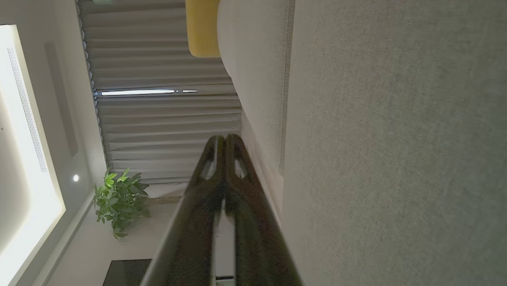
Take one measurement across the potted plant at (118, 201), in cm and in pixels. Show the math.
Real span ≈ 67.1 cm
Endpoints: (97, 219), (142, 183)
Span in pixels = √((142 - 97)² + (219 - 183)²) = 58 px
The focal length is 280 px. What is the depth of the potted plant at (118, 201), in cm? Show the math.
Distance = focal length · real span / span in pixels = 280 · 67.1 / 58 = 323.9 cm
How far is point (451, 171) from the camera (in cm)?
12.8
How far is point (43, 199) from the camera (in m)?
3.23
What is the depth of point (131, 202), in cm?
341.6
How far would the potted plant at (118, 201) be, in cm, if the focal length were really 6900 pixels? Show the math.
Distance = focal length · real span / span in pixels = 6900 · 67.1 / 58 = 7982.6 cm
